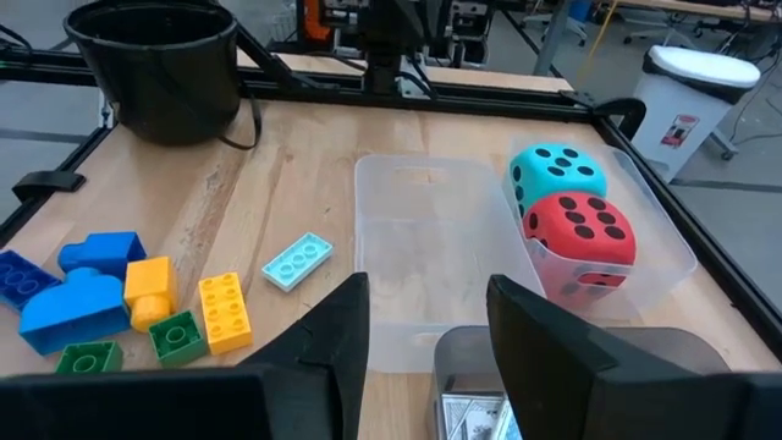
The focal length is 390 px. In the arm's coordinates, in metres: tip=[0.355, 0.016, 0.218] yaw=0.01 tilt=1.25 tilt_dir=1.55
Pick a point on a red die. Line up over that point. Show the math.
Red die: at (577, 224)
Spot straight below the gripper: below the picture
Offset right in the picture ≈ 0.161 m
Offset up in the picture ≈ 0.190 m
Picture right, in the arm's axes = (cos(yaw), sin(yaw)) = (cos(0.01), sin(0.01)) = (1.000, 0.010)
Picture up, in the arm's axes = (-sin(yaw), cos(yaw)) = (-0.010, 1.000)
Move = offset right × picture right + offset up × picture up = 0.161 × (1.000, 0.010) + 0.190 × (-0.010, 1.000) = (0.159, 0.192) m
New position = tip + move = (0.355, 0.016) + (0.159, 0.192) = (0.514, 0.208) m
Length of the move = √(0.159² + 0.192²) = 0.249 m
Already lined up (within 0.02 m)? 0.249 ≥ 0.02, so no
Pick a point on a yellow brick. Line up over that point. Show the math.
Yellow brick: at (226, 319)
Spot straight below the gripper: below the picture
Offset right in the picture ≈ -0.128 m
Offset up in the picture ≈ 0.119 m
Picture right, in the arm's axes = (cos(yaw), sin(yaw)) = (cos(0.01), sin(0.01)) = (1.000, 0.010)
Picture up, in the arm's axes = (-sin(yaw), cos(yaw)) = (-0.010, 1.000)
Move = offset right × picture right + offset up × picture up = -0.128 × (1.000, 0.010) + 0.119 × (-0.010, 1.000) = (-0.129, 0.118) m
New position = tip + move = (0.355, 0.016) + (-0.129, 0.118) = (0.226, 0.134) m
Length of the move = √((-0.129)² + 0.118²) = 0.175 m
Already lined up (within 0.02 m)? 0.175 ≥ 0.02, so no
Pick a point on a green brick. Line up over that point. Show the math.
Green brick: at (180, 346)
Spot straight below the gripper: below the picture
Offset right in the picture ≈ -0.154 m
Offset up in the picture ≈ 0.094 m
Picture right, in the arm's axes = (cos(yaw), sin(yaw)) = (cos(0.01), sin(0.01)) = (1.000, 0.010)
Picture up, in the arm's axes = (-sin(yaw), cos(yaw)) = (-0.010, 1.000)
Move = offset right × picture right + offset up × picture up = -0.154 × (1.000, 0.010) + 0.094 × (-0.010, 1.000) = (-0.155, 0.092) m
New position = tip + move = (0.355, 0.016) + (-0.155, 0.092) = (0.200, 0.108) m
Length of the move = √((-0.155)² + 0.092²) = 0.180 m
Already lined up (within 0.02 m)? 0.180 ≥ 0.02, so no
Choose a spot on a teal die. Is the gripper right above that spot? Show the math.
Teal die: at (550, 170)
Spot straight below the gripper: below the picture
Offset right in the picture ≈ 0.161 m
Offset up in the picture ≈ 0.270 m
Picture right, in the arm's axes = (cos(yaw), sin(yaw)) = (cos(0.01), sin(0.01)) = (1.000, 0.010)
Picture up, in the arm's axes = (-sin(yaw), cos(yaw)) = (-0.010, 1.000)
Move = offset right × picture right + offset up × picture up = 0.161 × (1.000, 0.010) + 0.270 × (-0.010, 1.000) = (0.158, 0.272) m
New position = tip + move = (0.355, 0.016) + (0.158, 0.272) = (0.513, 0.288) m
Length of the move = √(0.158² + 0.272²) = 0.315 m
Lined up (within 0.02 m)? 0.315 ≥ 0.02, so no
